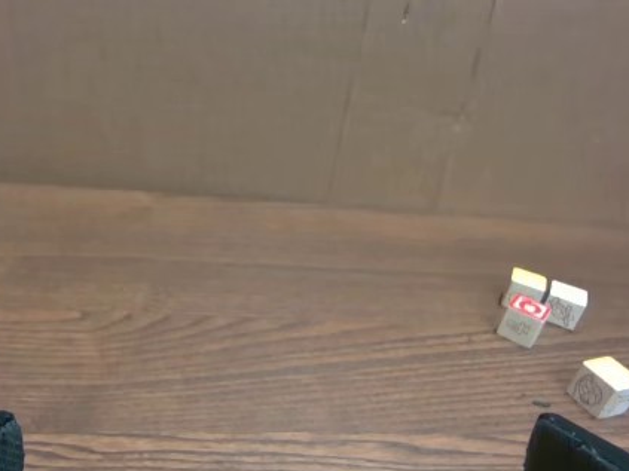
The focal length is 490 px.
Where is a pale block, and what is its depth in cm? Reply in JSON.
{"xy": [565, 297], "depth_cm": 43.5}
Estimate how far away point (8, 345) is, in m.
0.34
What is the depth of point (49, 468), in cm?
26.3
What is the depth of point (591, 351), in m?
0.42
